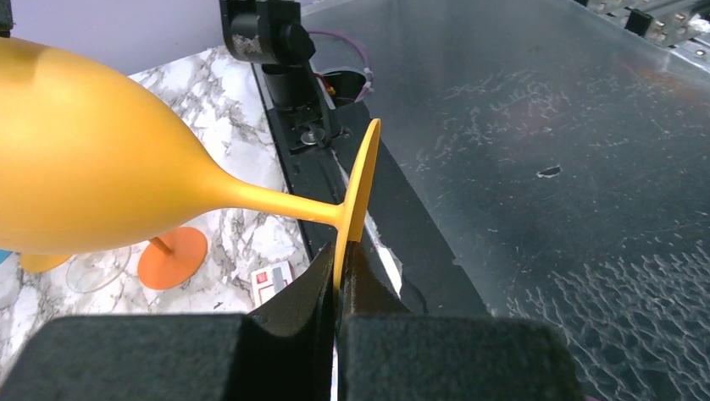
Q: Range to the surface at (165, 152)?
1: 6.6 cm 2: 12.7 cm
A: 2
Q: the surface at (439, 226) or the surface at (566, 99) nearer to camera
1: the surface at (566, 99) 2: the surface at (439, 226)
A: 2
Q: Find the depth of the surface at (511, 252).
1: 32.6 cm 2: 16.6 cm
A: 1
